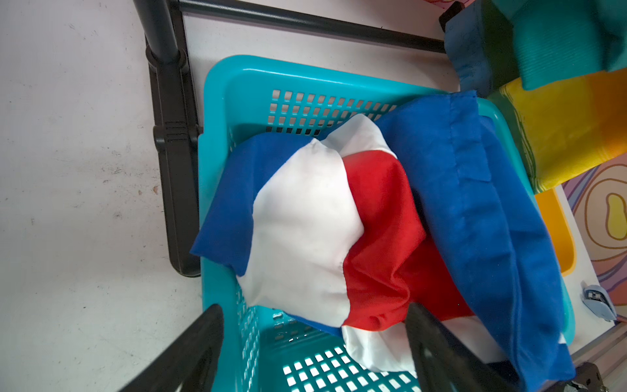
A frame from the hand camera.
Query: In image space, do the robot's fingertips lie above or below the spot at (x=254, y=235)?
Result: below
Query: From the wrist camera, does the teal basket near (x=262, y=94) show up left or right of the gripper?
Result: left
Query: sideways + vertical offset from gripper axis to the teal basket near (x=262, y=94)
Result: 1.7 inches to the left; 2.9 inches up
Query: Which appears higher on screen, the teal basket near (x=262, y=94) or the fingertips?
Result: the teal basket near (x=262, y=94)
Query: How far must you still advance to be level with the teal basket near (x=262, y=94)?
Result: roughly 5.4 inches
